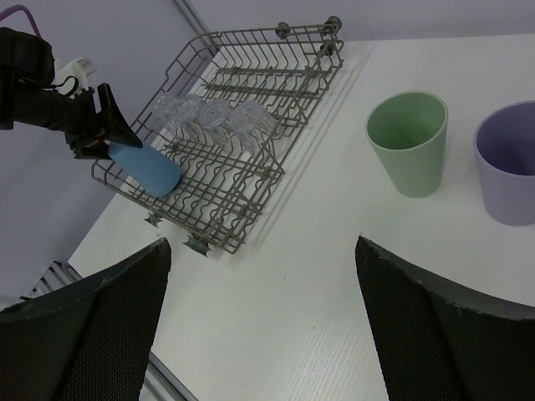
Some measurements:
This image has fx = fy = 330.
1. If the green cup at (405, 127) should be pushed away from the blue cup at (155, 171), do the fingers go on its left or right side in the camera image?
Left
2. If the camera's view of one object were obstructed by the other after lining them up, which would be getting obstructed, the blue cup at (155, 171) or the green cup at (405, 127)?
The blue cup
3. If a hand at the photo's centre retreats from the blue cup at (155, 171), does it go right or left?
Right
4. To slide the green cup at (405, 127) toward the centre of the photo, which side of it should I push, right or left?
Right
